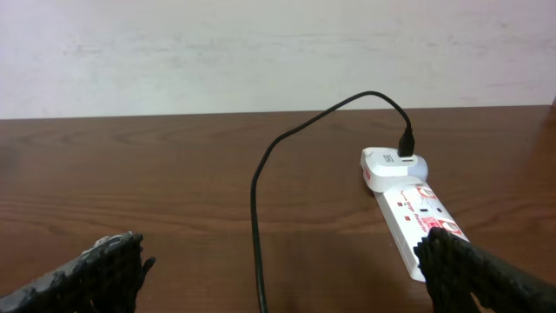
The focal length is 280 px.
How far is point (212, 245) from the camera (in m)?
0.308
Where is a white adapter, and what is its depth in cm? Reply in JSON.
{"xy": [394, 174], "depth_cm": 32.4}
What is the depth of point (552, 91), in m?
0.575
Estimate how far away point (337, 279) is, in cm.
26.6
